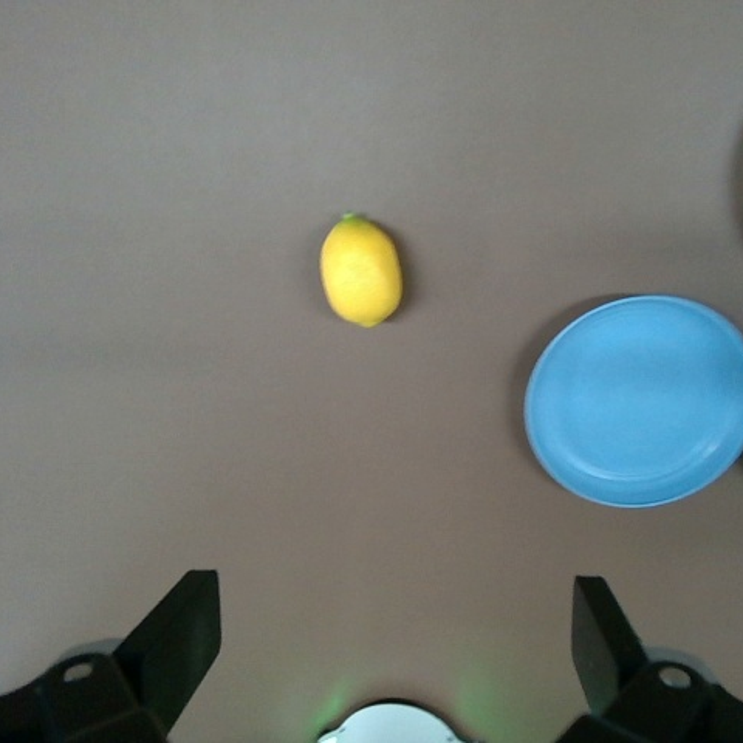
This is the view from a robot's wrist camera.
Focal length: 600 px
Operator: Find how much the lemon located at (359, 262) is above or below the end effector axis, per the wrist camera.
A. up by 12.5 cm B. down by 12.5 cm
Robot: A.
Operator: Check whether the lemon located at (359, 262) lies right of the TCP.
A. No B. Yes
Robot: A.
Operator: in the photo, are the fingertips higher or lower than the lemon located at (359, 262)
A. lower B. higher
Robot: A.
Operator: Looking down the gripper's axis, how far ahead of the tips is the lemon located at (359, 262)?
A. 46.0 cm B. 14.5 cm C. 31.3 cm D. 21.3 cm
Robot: C.
